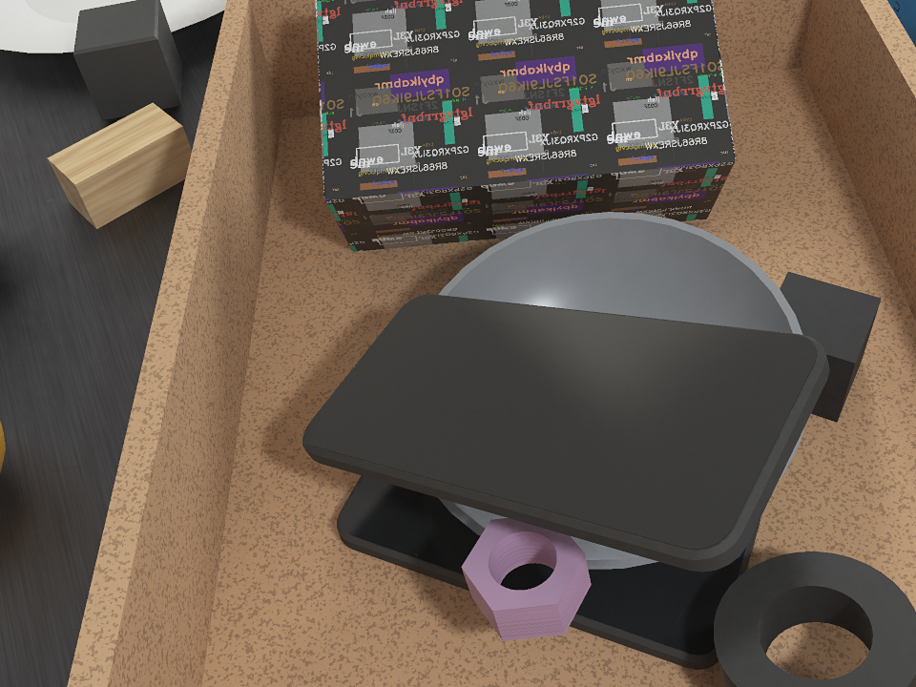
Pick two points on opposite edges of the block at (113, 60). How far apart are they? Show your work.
Physical size ≈ 5.6 cm
Endpoints: (80, 67), (176, 49)
Size in the image = √((176 - 80)² + (67 - 49)²) = 98 px
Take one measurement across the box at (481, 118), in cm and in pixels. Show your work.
Physical size ≈ 16.5 cm
Endpoints: (320, 126), (727, 108)
Size in the image = √((727 - 320)² + (126 - 108)²) = 407 px
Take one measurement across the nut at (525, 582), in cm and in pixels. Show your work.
Physical size ≈ 3.5 cm
Endpoints: (470, 553), (576, 609)
Size in the image = √((576 - 470)² + (609 - 553)²) = 120 px
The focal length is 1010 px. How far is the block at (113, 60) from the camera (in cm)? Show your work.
Depth = focal length · physical size / size in the image = 1010 · 5.6 / 98 = 57.7 cm
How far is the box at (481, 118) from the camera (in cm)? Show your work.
Depth = focal length · physical size / size in the image = 1010 · 16.5 / 407 = 40.9 cm
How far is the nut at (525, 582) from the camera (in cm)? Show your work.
Depth = focal length · physical size / size in the image = 1010 · 3.5 / 120 = 29.5 cm
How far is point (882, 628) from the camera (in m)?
0.291
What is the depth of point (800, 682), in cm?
28.5
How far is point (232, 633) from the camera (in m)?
0.349
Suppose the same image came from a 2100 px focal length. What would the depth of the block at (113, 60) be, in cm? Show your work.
Depth = focal length · physical size / size in the image = 2100 · 5.6 / 98 = 120.0 cm
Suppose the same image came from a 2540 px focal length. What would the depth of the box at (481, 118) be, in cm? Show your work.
Depth = focal length · physical size / size in the image = 2540 · 16.5 / 407 = 103.0 cm
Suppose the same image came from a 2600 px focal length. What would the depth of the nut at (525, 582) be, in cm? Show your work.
Depth = focal length · physical size / size in the image = 2600 · 3.5 / 120 = 75.8 cm
